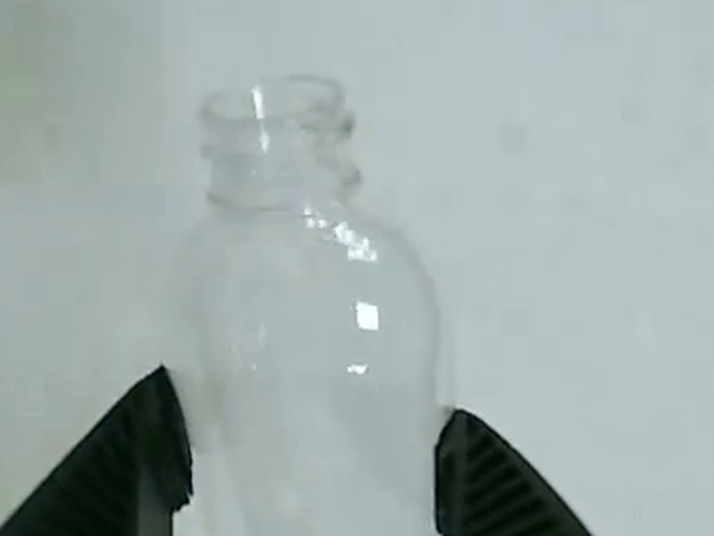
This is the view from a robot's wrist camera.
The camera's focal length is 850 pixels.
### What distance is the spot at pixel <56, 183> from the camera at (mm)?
That's 205 mm.

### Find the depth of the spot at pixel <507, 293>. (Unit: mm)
I'd say 248 mm.

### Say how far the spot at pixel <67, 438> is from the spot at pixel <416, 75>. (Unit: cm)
Somewhere around 13.1 cm.

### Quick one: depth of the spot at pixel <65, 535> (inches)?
About 3.9 in from the camera.

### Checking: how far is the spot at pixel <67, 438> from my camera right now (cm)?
The depth is 20.6 cm.

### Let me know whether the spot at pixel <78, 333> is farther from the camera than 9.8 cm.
Yes

